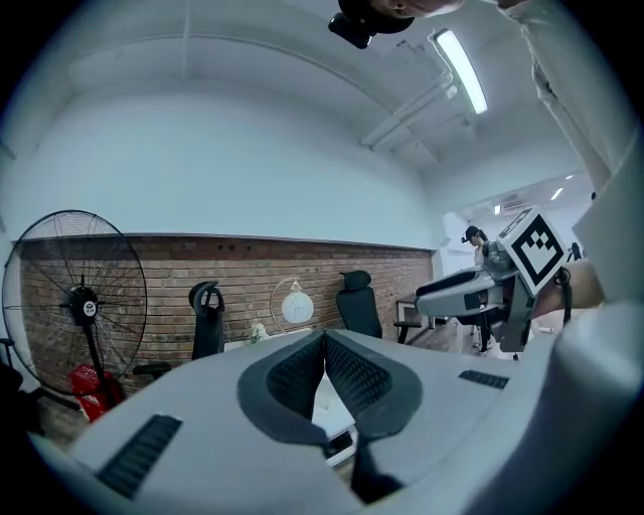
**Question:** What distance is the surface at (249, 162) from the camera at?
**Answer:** 91.6cm

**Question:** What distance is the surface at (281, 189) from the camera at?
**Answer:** 102.7cm

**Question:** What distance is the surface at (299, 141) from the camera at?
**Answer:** 117.1cm

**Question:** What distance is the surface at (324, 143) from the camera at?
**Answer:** 133.0cm

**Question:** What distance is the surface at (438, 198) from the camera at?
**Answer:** 243.7cm

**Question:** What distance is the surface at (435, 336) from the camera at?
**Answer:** 188.2cm

